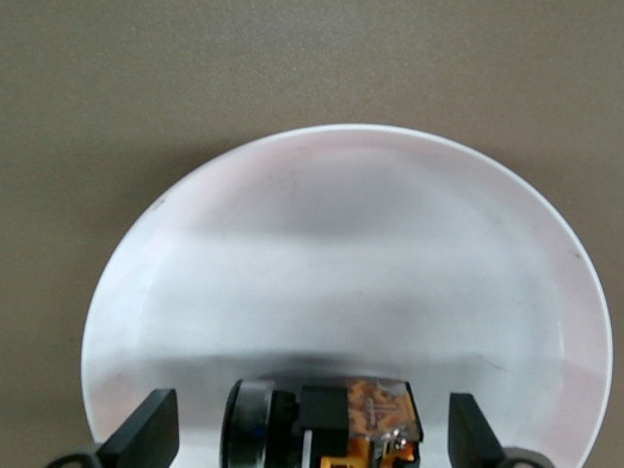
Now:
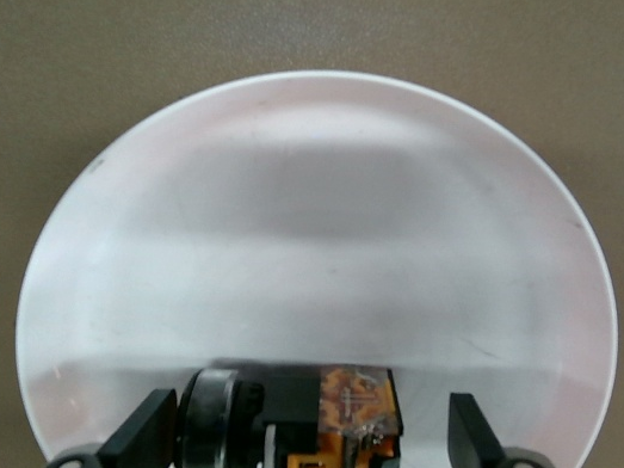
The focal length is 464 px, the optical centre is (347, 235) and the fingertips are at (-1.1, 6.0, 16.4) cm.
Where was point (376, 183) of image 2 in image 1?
[398, 215]
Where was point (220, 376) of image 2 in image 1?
[259, 387]
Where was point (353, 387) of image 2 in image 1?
[376, 398]
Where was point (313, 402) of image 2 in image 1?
[343, 411]
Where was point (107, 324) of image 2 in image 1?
[159, 334]
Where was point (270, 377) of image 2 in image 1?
[303, 387]
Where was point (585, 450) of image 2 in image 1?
[585, 451]
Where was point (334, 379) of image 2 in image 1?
[359, 390]
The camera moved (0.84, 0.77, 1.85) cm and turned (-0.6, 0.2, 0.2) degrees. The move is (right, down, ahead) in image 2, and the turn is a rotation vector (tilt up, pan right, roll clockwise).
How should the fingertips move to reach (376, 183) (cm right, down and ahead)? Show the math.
In image 1: (398, 215)
Lens distortion: small
Without the rotation = (398, 215) rotated by (0.6, -0.2, -0.2) degrees = (396, 210)
Disparity in y = 210 - 183 = 27 px
Pixels from centre = 210 - 235 = -25 px
Depth = (focal length · move down - pixels from centre · move ahead) / disparity = (464 · 0.77 - (-25) · 1.85) / 27 = (357.28 - (-46.25)) / 27 = 403.53 / 27 = 14.9 cm
Right of the camera = (x - centre x) · depth / focal length = (376 - 347) · 14.9 / 464 = 0.9 cm
Down from the camera = (y - centre y) · depth / focal length = (183 - 235) · 14.9 / 464 = -1.7 cm
Offset = (right, down, depth) - fingertips = (0.9, -1.7, 14.9) - (-1.1, 6.0, 16.4) = (2.0, -7.7, -1.5) cm
Would the fingertips close on that exact spot? no
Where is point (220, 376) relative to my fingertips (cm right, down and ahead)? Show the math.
In image 1: (259, 387)
Lens distortion: small
Without the rotation = (259, 387) rotated by (0.6, -0.2, -0.2) degrees = (258, 382)
Disparity in x = 258 - 220 = 38 px
Pixels from centre = 258 - 347 = -89 px
Depth = (focal length · move right - pixels from centre · move ahead) / disparity = (464 · 0.84 - (-89) · 1.85) / 38 = (389.76 - (-164.65)) / 38 = 554.41 / 38 = 14.6 cm
Right of the camera = (x - centre x) · depth / focal length = (220 - 347) · 14.6 / 464 = -4.0 cm
Down from the camera = (y - centre y) · depth / focal length = (376 - 235) · 14.6 / 464 = 4.4 cm
Offset = (right, down, depth) - fingertips = (-4.0, 4.4, 14.6) - (-1.1, 6.0, 16.4) = (-2.9, -1.6, -1.8) cm
Would the fingertips close on that exact spot? maybe
